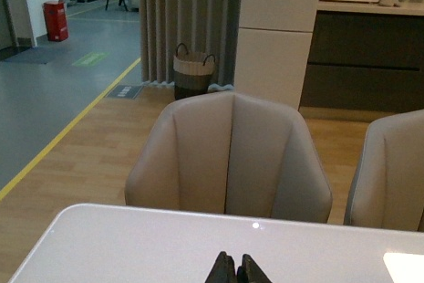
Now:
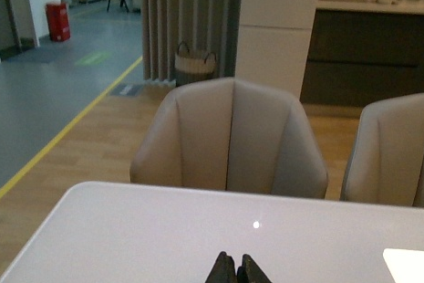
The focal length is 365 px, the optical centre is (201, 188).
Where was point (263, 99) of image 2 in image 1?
[264, 115]
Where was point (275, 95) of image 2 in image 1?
[277, 110]
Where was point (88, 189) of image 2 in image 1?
[81, 210]
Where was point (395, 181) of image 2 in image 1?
[401, 200]
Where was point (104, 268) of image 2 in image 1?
out of view
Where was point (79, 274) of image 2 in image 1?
out of view
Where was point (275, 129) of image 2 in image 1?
[277, 146]
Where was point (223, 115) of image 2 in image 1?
[222, 131]
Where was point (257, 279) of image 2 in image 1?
on the gripper
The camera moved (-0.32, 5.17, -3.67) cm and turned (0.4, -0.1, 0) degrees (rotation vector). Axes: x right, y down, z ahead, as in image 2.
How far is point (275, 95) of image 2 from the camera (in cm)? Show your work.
In image 1: (277, 110)
Lens distortion: small
Without the rotation = (277, 110) rotated by (-0.4, 0.1, 0) degrees = (278, 113)
Parallax in y = 113 - 95 = 18 px
Pixels from centre = 113 - 188 = -75 px
Depth = (focal length * move down - pixels from centre * move ahead) / parallax = (365 * 5.17 - (-75) * (-3.67)) / 18 = (1887.05 - 275.25) / 18 = 1611.8 / 18 = 89.5 cm
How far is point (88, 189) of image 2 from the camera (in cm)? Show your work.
In image 1: (81, 210)
Lens distortion: small
Without the rotation = (81, 210) rotated by (-0.4, 0.1, 0) degrees = (82, 213)
Parallax in y = 213 - 189 = 24 px
Pixels from centre = 213 - 188 = 25 px
Depth = (focal length * move down - pixels from centre * move ahead) / parallax = (365 * 5.17 - 25 * (-3.67)) / 24 = (1887.05 - (-91.75)) / 24 = 1978.8 / 24 = 82.5 cm
